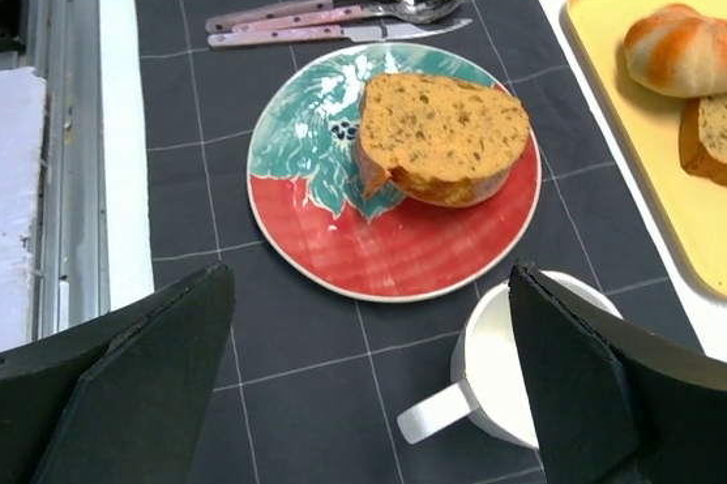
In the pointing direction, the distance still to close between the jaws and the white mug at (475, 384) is 9 millimetres.
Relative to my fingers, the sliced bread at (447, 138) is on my right.
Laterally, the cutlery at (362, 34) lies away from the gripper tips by 23 millimetres to the left.
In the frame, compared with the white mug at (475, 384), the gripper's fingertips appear higher.
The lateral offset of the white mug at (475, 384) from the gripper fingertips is 45 millimetres to the right.
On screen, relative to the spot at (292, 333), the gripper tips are higher.
